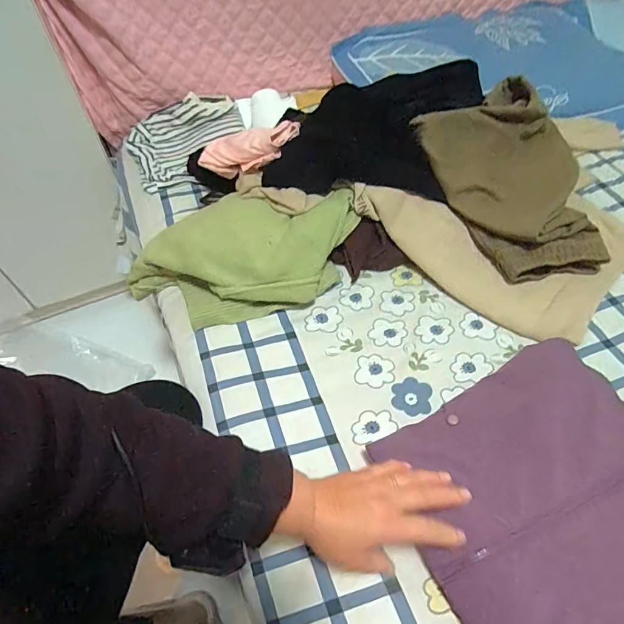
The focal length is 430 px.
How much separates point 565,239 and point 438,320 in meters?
0.253

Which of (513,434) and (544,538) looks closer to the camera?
(544,538)

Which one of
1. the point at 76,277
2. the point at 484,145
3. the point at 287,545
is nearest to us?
the point at 287,545

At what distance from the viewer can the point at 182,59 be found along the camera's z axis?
3.012 ft

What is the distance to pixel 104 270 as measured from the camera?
113.4cm

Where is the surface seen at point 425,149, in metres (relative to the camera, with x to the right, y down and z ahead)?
(0.191, -0.275, 0.731)

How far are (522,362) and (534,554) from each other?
0.797 feet

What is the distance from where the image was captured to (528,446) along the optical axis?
0.510 meters

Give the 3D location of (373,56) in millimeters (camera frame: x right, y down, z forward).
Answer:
(145, -602, 1020)

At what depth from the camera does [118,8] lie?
839 millimetres

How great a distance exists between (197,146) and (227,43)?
0.263 m

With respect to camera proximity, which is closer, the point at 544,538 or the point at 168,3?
the point at 544,538

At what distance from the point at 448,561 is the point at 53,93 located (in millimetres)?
1045

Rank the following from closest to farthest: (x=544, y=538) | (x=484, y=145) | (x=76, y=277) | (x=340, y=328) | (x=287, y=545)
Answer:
(x=544, y=538), (x=287, y=545), (x=340, y=328), (x=484, y=145), (x=76, y=277)

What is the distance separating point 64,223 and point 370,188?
77.7cm

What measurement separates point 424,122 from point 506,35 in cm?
56.9

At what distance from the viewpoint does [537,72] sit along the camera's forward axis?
1022 mm

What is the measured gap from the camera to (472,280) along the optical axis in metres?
0.716

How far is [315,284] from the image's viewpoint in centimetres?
68.5

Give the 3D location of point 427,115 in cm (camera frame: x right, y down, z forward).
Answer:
(19.6, -33.4, 73.4)

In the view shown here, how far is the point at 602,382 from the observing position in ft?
1.882

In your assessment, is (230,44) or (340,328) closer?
(340,328)

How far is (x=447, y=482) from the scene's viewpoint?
1.464ft
